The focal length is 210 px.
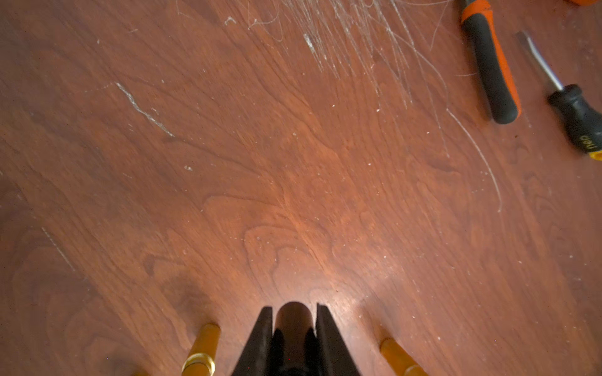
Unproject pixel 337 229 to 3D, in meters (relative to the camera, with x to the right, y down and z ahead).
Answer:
(0.037, 0.030, 0.191)

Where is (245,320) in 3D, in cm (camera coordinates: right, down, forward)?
(-4.2, 10.0, 17.7)

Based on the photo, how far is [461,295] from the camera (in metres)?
0.217

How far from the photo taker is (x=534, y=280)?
234mm

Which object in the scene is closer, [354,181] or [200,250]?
[200,250]

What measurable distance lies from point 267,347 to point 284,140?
0.145 metres

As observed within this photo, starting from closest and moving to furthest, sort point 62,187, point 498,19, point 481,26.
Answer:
point 62,187
point 481,26
point 498,19

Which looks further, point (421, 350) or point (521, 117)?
point (521, 117)

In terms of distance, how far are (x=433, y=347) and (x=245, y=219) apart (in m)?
0.222

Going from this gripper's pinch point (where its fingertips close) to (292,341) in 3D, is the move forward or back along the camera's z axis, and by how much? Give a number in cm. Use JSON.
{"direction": "back", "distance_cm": 2.1}

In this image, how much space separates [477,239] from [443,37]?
0.640 feet

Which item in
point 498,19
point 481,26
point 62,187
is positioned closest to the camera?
point 62,187

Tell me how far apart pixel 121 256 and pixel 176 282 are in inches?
1.76

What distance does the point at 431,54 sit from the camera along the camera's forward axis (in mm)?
206

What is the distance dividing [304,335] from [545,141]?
33.5cm

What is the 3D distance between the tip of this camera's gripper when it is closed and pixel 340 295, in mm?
111

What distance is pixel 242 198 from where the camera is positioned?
17.6 centimetres

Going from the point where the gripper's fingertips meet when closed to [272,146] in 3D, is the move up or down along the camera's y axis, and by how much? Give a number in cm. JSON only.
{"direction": "up", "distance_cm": 8.8}

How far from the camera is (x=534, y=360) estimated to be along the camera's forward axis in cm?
23.4

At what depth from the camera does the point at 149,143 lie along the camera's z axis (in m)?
0.164

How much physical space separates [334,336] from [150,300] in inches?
6.31

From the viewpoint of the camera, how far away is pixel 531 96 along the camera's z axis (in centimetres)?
23.2

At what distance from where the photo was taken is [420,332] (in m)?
0.208

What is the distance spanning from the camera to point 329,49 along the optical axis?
18.7 centimetres

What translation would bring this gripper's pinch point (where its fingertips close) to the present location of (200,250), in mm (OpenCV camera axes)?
(-78, -7, 75)

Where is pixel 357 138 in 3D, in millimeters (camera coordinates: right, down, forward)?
(56, -47, 194)

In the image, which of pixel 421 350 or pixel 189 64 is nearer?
pixel 189 64
